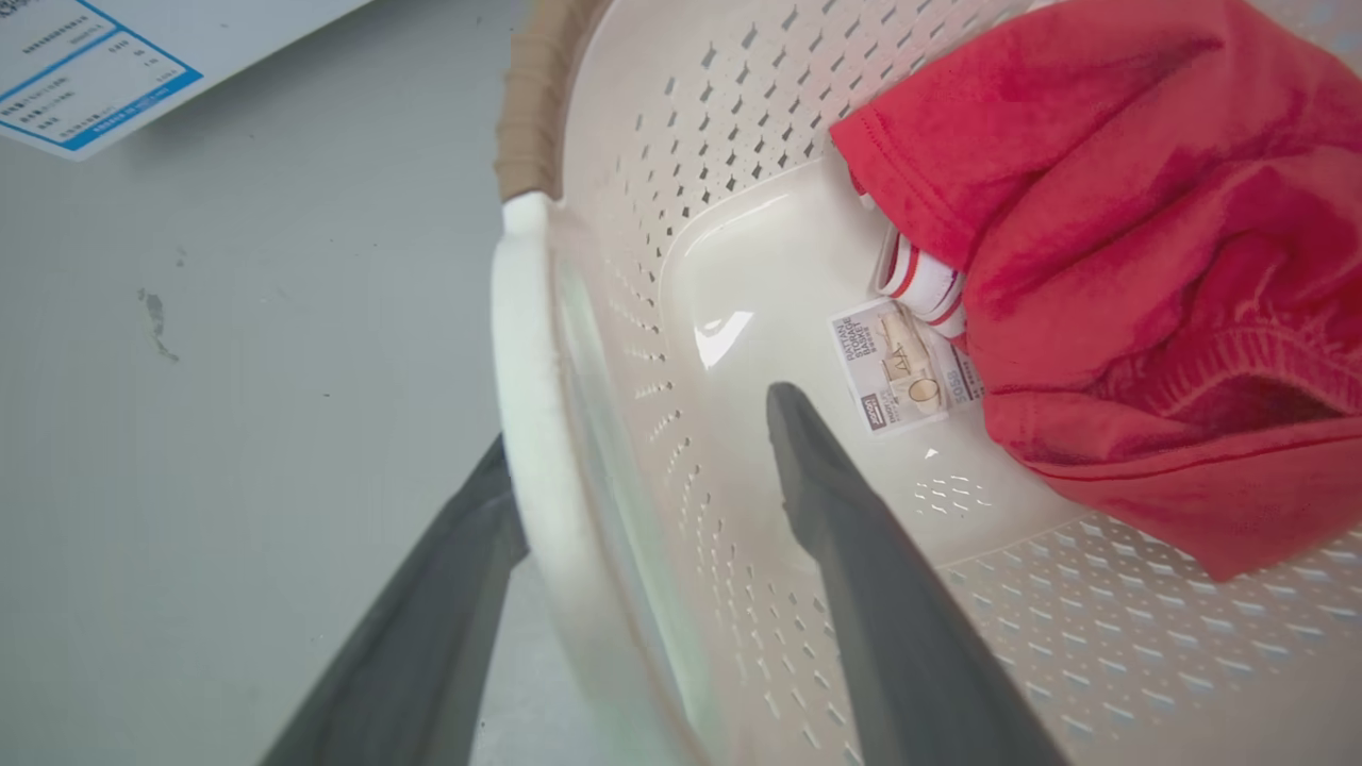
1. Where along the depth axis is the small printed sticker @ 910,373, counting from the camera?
25.9 centimeters
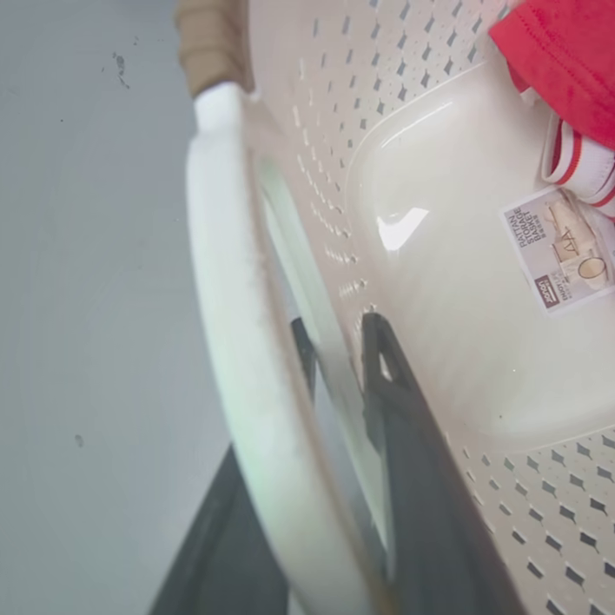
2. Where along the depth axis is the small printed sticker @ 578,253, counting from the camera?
26.4 centimeters
